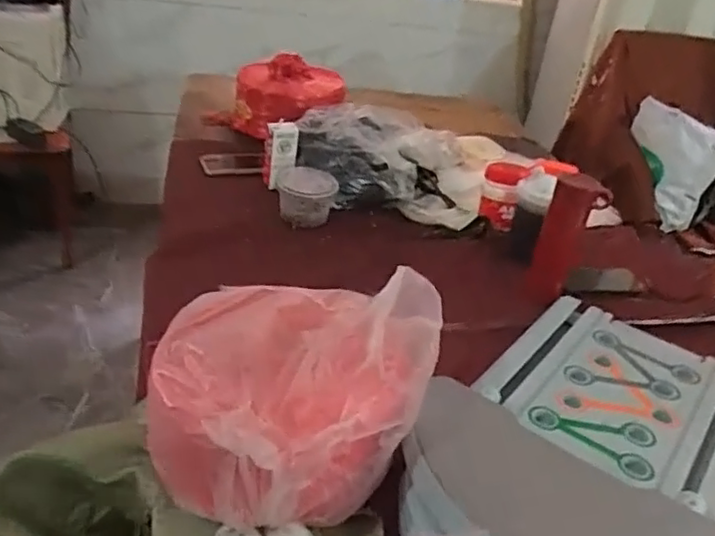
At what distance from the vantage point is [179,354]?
25.96 inches

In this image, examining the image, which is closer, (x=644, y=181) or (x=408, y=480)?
(x=408, y=480)

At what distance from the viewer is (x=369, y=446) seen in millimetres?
596

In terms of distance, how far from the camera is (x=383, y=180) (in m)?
1.240

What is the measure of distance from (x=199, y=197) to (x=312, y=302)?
617 millimetres

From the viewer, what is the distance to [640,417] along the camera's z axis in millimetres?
766

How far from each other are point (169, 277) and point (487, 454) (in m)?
0.670

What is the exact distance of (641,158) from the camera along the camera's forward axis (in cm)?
183.6

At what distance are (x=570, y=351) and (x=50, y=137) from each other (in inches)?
59.72

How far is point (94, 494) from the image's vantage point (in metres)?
0.695

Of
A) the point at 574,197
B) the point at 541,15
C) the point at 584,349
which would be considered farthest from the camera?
the point at 541,15

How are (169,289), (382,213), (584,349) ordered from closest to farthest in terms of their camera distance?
(584,349) → (169,289) → (382,213)

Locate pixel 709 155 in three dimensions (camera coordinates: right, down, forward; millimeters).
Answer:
(953, -304, 1752)

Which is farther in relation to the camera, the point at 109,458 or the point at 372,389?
the point at 109,458

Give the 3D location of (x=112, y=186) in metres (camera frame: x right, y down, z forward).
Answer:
(-0.876, -0.292, 2.313)

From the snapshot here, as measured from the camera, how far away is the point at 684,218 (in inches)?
71.20

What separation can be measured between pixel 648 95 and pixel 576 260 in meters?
0.989

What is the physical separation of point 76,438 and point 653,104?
1704mm

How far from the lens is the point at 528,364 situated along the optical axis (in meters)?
0.824

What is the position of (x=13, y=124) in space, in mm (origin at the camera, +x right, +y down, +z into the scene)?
(-887, -370, 1667)

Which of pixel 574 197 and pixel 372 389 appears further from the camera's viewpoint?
pixel 574 197

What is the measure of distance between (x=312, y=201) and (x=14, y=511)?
64.7 cm

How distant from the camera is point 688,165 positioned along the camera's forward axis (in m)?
1.764
